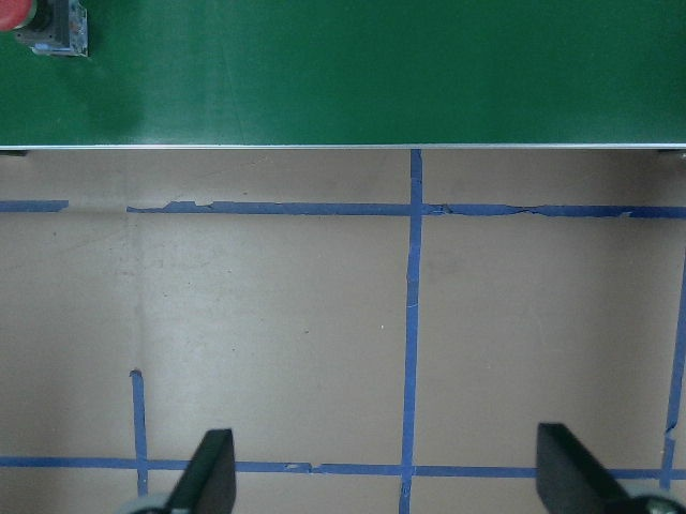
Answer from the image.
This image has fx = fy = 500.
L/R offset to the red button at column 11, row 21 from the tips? Left by 20.4 centimetres
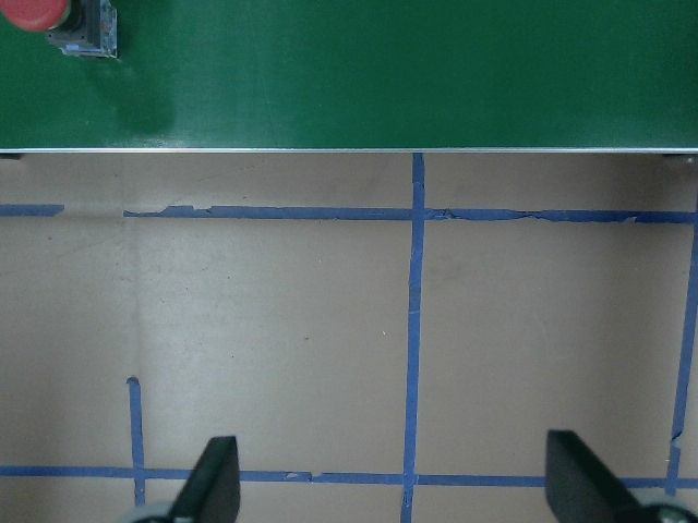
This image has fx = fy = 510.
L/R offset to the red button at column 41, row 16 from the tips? Left by 18.4 centimetres
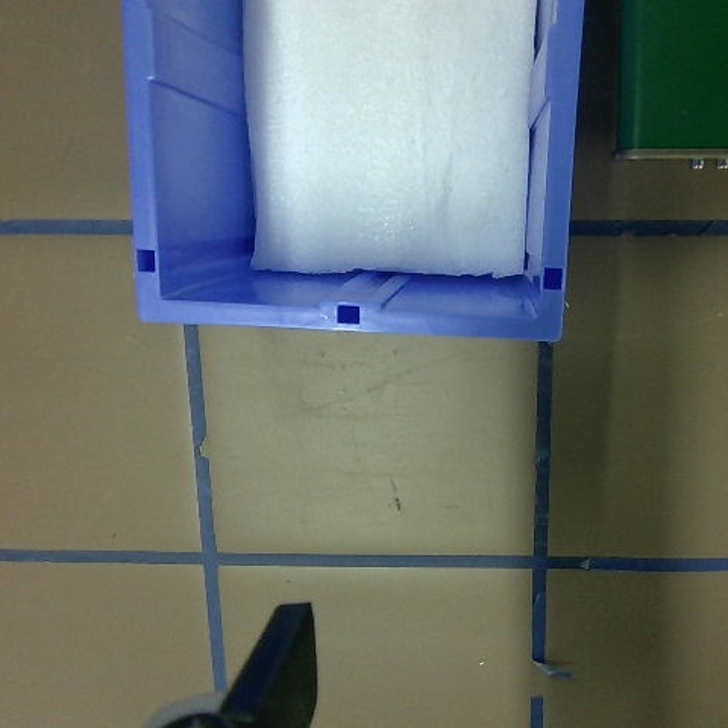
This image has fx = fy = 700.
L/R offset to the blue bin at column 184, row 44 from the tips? Left by 15.2 centimetres
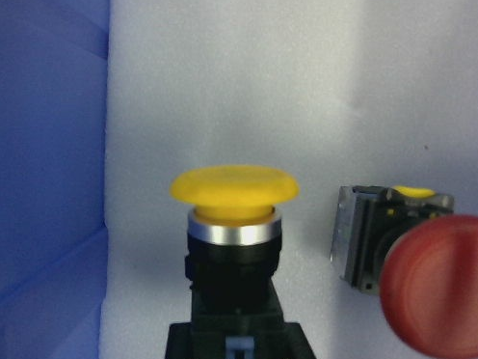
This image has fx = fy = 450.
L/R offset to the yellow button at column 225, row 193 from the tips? Left by 0.4 centimetres
